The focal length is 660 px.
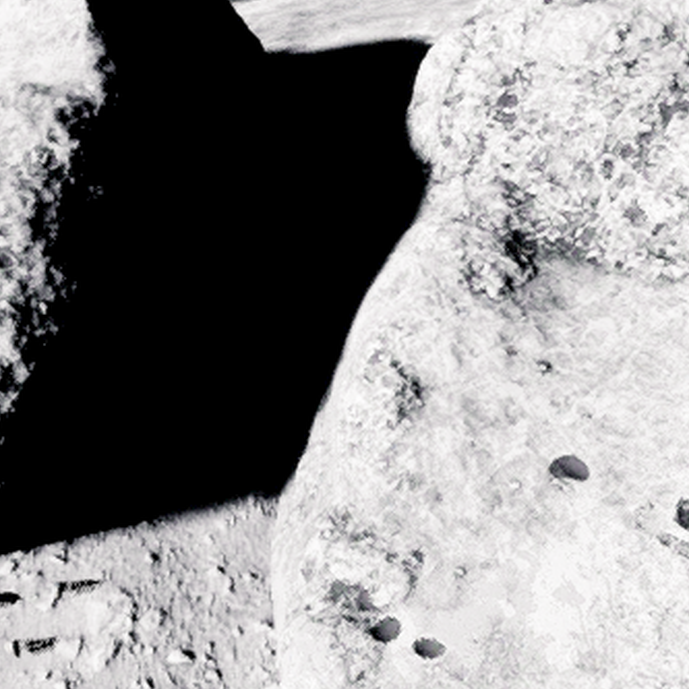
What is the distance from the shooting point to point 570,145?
2449 millimetres

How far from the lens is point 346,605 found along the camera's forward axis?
1867mm

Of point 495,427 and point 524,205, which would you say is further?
point 524,205

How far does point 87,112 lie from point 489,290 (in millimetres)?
1488

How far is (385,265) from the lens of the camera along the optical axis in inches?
102

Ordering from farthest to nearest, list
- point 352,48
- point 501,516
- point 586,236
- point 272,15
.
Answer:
point 272,15 > point 352,48 > point 586,236 > point 501,516

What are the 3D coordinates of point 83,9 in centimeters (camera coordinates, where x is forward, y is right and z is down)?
(232, -98, -127)

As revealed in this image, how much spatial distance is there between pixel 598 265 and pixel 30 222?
1.89 m

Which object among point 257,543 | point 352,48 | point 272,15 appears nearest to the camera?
point 257,543

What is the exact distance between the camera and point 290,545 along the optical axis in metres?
2.36

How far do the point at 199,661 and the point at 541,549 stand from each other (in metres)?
1.14

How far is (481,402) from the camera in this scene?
210 cm

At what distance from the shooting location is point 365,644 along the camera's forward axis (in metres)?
1.78

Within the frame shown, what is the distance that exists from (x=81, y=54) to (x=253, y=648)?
2.11 m

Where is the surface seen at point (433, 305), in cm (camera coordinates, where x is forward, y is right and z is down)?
(228, 30, -14)

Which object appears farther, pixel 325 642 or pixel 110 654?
pixel 110 654

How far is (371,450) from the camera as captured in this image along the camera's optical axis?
207 centimetres

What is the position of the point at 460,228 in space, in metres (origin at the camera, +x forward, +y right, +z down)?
(2.41, 0.42, -0.43)

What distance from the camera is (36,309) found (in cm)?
199

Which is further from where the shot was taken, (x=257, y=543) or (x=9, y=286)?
(x=257, y=543)

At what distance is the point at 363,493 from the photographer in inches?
80.3

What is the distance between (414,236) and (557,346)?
2.19 feet

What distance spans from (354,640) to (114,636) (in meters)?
0.97
